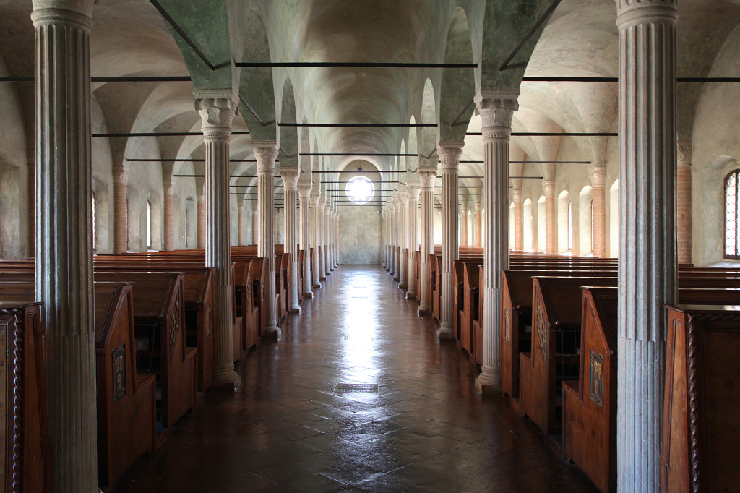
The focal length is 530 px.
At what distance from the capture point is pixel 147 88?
15250 mm

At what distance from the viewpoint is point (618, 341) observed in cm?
311

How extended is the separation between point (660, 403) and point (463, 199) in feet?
109

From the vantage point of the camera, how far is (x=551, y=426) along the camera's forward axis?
442 centimetres

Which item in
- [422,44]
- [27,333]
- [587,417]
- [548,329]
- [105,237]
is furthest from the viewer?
[105,237]

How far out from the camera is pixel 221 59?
247 inches

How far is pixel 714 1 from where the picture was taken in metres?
10.2

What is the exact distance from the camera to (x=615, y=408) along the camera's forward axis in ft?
11.0

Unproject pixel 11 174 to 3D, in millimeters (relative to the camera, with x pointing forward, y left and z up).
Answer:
(11891, 8043, 1615)

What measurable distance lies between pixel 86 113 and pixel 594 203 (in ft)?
55.9

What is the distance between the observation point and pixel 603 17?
11539mm

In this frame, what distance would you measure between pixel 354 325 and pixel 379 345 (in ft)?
6.02

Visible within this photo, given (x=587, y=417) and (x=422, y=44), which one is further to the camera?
(x=422, y=44)

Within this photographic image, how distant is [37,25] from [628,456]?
14.0 ft

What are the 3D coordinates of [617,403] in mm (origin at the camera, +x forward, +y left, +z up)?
(3283, -1535, -975)

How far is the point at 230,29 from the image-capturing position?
6.21 m

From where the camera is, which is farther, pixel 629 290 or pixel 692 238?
pixel 692 238

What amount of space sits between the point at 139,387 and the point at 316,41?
36.6ft

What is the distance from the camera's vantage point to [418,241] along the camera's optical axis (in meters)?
15.8

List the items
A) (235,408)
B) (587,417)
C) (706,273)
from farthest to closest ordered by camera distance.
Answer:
(706,273) → (235,408) → (587,417)

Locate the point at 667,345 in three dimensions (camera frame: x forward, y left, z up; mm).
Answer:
(2893, -1625, -543)

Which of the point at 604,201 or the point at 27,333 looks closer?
the point at 27,333

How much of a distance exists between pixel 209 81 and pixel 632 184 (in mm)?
5014
